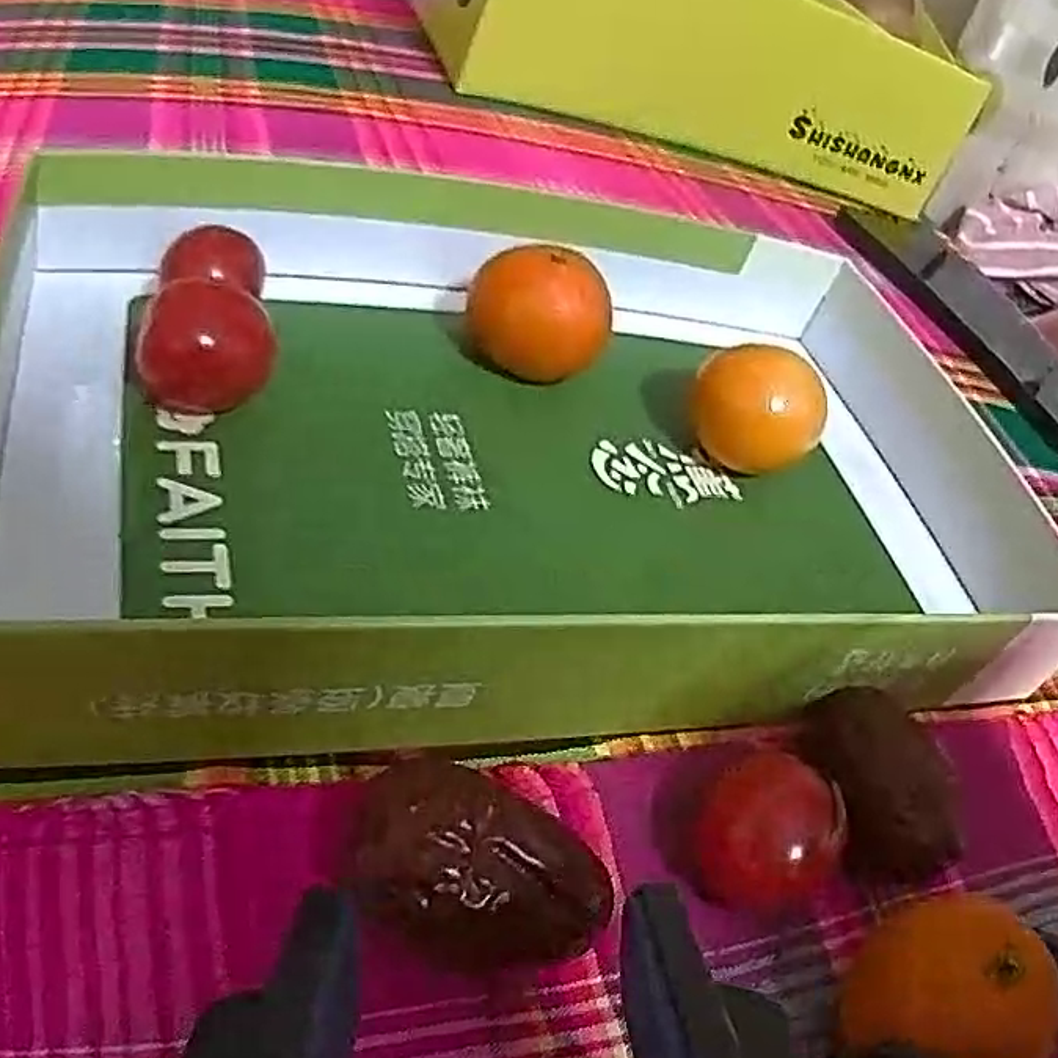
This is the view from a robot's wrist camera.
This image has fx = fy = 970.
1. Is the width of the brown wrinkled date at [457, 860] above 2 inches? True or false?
False.
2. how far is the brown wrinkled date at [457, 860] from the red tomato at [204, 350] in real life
Looks like 4.6 inches.
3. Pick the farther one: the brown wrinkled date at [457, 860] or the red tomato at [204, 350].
That's the red tomato.
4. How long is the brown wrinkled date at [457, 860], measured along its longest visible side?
About 1.5 inches, I think.
